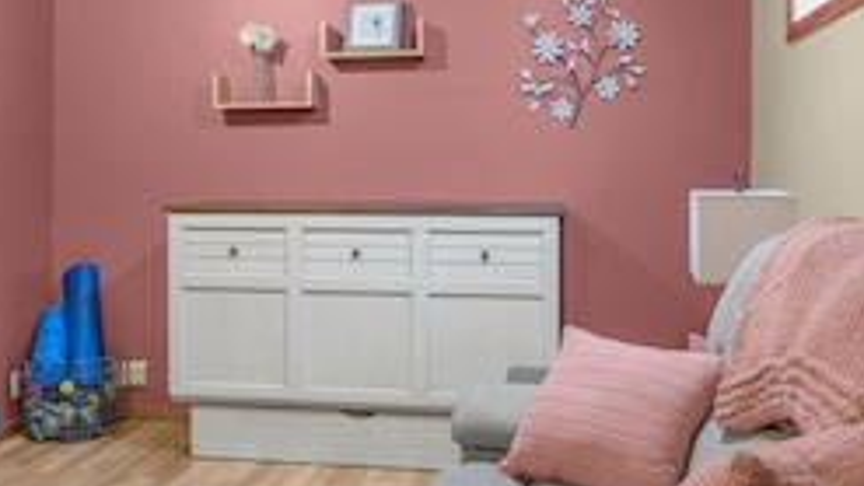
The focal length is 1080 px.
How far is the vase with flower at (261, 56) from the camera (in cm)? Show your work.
Edges: (254, 22), (274, 102)
Real size ≈ 38.1 cm
Apparent size = sqrt((274 - 254)^2 + (102 - 22)^2) = 82 px
Distance from the camera = focal length * real size / apparent size = 1080 * 38.1 / 82 = 501.8 cm
